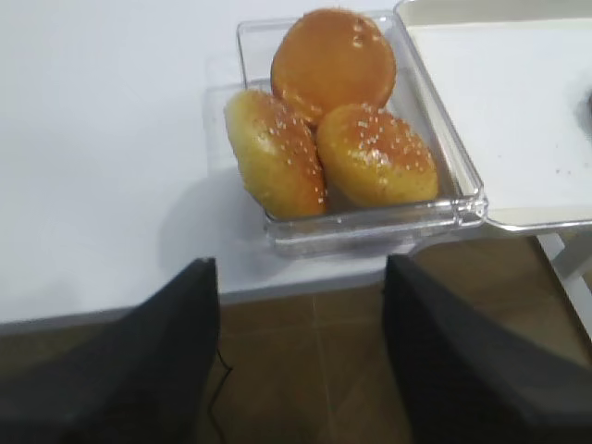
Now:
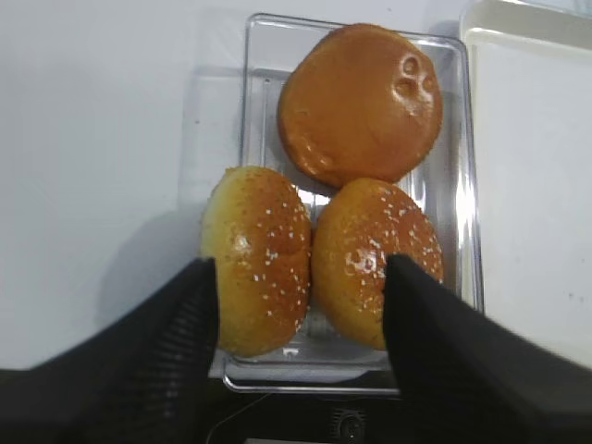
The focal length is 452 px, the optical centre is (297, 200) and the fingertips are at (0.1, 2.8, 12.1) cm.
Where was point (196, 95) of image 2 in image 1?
[210, 104]
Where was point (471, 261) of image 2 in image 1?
[456, 152]
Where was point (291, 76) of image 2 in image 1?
[276, 54]
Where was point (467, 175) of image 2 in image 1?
[434, 104]
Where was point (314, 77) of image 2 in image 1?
[292, 48]
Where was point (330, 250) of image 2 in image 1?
[329, 135]
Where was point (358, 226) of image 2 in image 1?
[347, 117]
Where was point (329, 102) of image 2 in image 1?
[307, 61]
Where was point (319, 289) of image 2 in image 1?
[328, 165]
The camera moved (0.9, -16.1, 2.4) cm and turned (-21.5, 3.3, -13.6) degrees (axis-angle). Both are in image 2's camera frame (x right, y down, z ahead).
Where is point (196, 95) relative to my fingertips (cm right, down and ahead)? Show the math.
Match in image 1: (210, 104)
Lens distortion: small
With the camera's turn undone = (210, 104) rotated by (21.5, -3.3, 13.6) degrees = (217, -127)
Parallax in y = -127 − 95 = -222 px
Pixels from centre = -127 − 200 = -327 px
Depth = (focal length × move down − pixels from centre × move ahead) ÷ parallax = (452 × (-16.1) − (-327) × 2.4) ÷ (-222) = (-7277.2 − (-784.8)) ÷ (-222) = -6492.4 ÷ (-222) = 29.2 cm
Right of the camera = (x − centre x) × depth ÷ focal length = (196 − 297) × 29.2 ÷ 452 = -6.5 cm
Down from the camera = (y − centre y) × depth ÷ focal length = (95 − 200) × 29.2 ÷ 452 = -6.8 cm
From the fingertips = (right, down, depth) − fingertips = (-6.5, -6.8, 29.2) − (0.1, 2.8, 12.1) = (-6.6, -9.6, 17.1) cm
Between the fingers? no
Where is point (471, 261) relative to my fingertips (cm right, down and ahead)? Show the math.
Match in image 1: (456, 152)
Lens distortion: small
With the camera's turn undone = (456, 152) rotated by (21.5, -3.3, 13.6) degrees = (470, 10)
Parallax in y = 10 − 261 = -251 px
Pixels from centre = 10 − 200 = -190 px
Depth = (focal length × move down − pixels from centre × move ahead) ÷ parallax = (452 × (-16.1) − (-190) × 2.4) ÷ (-251) = (-7277.2 − (-456)) ÷ (-251) = -6821.2 ÷ (-251) = 27.2 cm
Right of the camera = (x − centre x) × depth ÷ focal length = (471 − 297) × 27.2 ÷ 452 = 10.5 cm
Down from the camera = (y − centre y) × depth ÷ focal length = (261 − 200) × 27.2 ÷ 452 = 3.7 cm
From the fingertips = (right, down, depth) − fingertips = (10.5, 3.7, 27.2) − (0.1, 2.8, 12.1) = (10.4, 0.9, 15.1) cm
Between the fingers? no
